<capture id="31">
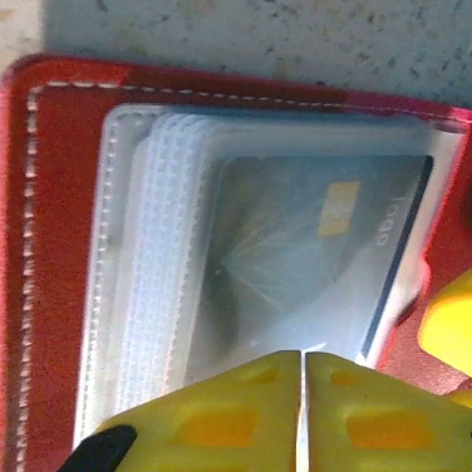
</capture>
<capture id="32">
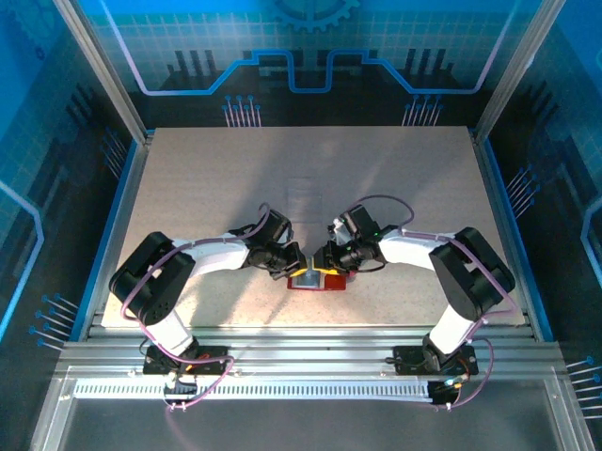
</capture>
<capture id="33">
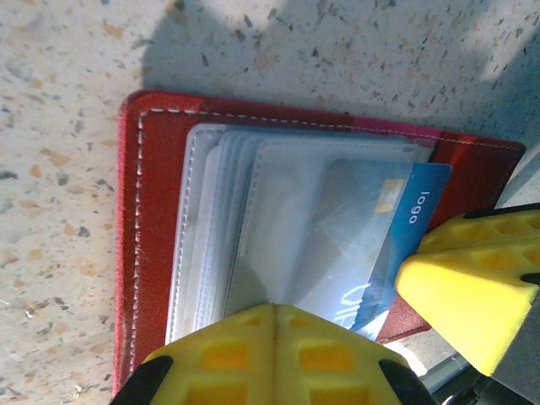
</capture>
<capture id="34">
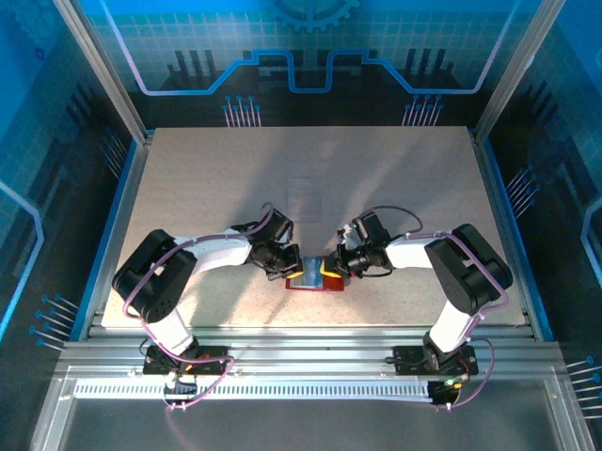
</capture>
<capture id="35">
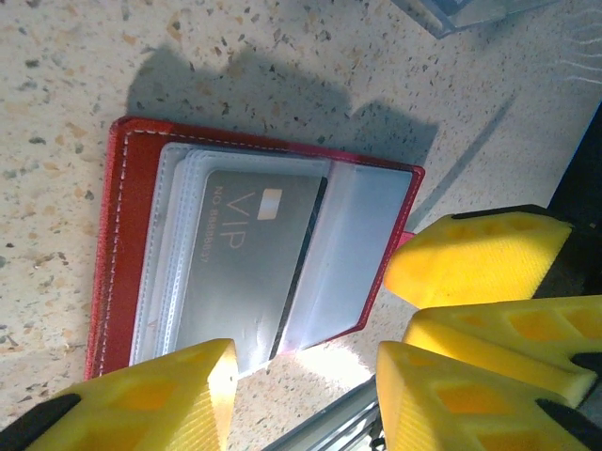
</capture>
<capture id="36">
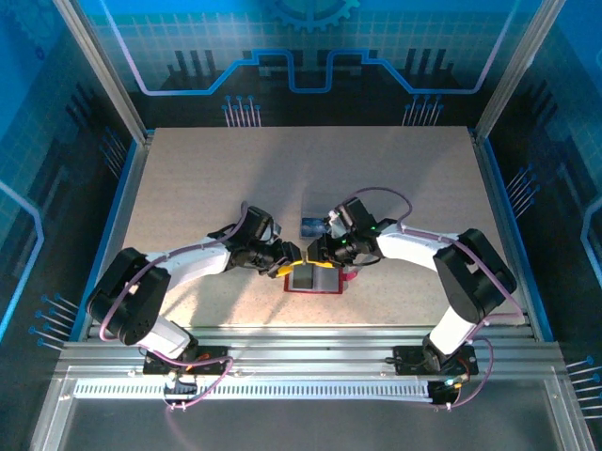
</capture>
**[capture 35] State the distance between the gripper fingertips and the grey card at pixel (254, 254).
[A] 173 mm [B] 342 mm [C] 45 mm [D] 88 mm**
C

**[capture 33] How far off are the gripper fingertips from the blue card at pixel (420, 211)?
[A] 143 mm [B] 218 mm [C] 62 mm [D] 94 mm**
C

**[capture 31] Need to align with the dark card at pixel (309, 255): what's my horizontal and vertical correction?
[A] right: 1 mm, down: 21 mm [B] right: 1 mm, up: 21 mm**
B

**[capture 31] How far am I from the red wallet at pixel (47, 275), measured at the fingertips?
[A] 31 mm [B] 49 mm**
B

